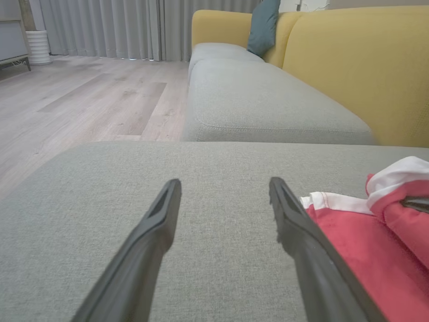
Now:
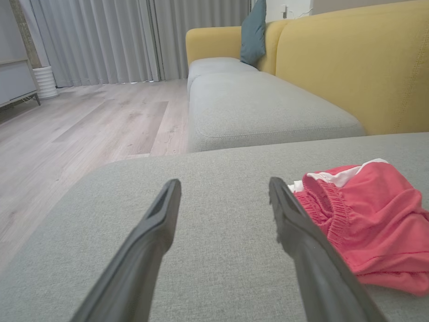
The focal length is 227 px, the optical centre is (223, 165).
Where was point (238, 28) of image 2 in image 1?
[248, 16]
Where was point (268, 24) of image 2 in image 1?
[281, 14]
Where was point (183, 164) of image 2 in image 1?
[175, 154]
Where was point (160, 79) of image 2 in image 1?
[161, 59]
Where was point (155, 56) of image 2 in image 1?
[158, 34]
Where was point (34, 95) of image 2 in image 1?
[25, 60]
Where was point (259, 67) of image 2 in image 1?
[266, 59]
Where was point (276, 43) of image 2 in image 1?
[287, 36]
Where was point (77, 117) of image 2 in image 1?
[68, 88]
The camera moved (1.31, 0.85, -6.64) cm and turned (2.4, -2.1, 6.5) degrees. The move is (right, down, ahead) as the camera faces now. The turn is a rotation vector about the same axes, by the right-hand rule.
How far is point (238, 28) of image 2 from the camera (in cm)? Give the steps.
In image 1: (248, 16)
Lens distortion: small
Without the rotation = (248, 16) rotated by (-2.4, 2.1, -6.5) degrees = (240, 27)
Disparity in x = 240 - 238 = 2 px, too small to triangulate
Depth by eye ≈ 256.8 cm
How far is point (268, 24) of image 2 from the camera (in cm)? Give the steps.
In image 1: (281, 14)
Lens distortion: small
Without the rotation = (281, 14) rotated by (-2.4, 2.1, -6.5) degrees = (272, 20)
Disparity in x = 272 - 268 = 4 px, too small to triangulate
Depth by eye ≈ 178.6 cm
